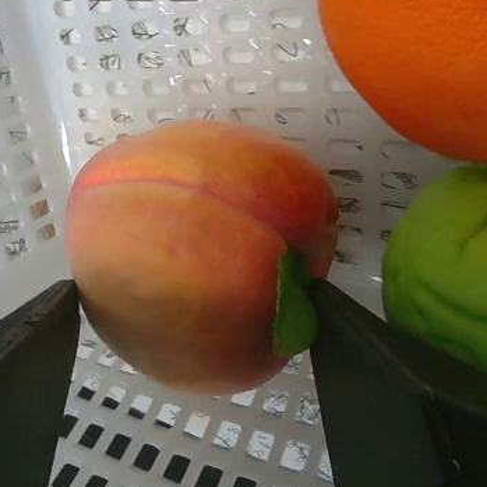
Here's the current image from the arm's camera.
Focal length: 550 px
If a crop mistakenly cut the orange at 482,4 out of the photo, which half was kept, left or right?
left

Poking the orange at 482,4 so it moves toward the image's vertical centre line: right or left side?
right

